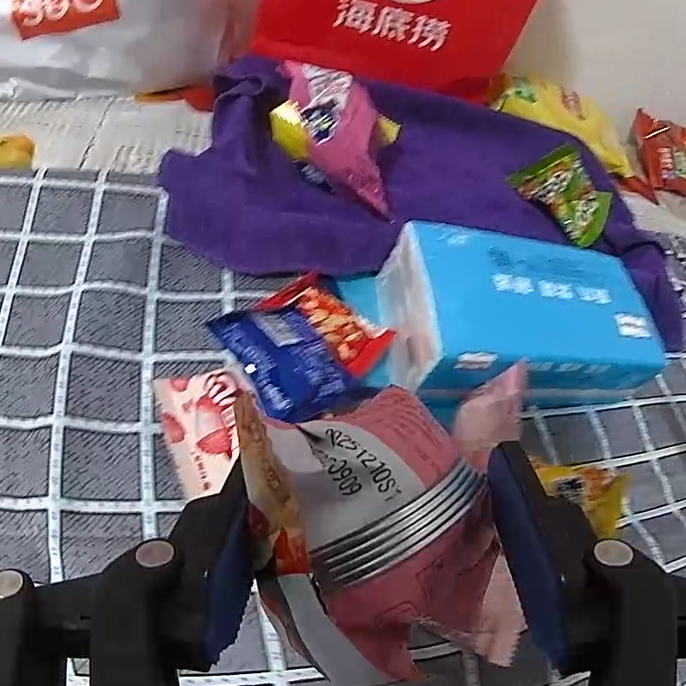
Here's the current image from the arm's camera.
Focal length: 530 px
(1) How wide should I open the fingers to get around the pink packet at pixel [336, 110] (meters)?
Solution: 0.047 m or so.
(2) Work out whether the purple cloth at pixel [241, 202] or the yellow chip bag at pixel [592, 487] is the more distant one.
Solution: Probably the purple cloth.
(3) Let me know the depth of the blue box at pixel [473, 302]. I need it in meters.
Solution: It's 0.249 m away.
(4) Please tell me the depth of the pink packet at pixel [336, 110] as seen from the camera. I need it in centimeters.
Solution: I'd say 31.6 cm.
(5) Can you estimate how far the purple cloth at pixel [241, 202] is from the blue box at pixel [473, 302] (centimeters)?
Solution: Around 13.2 cm.
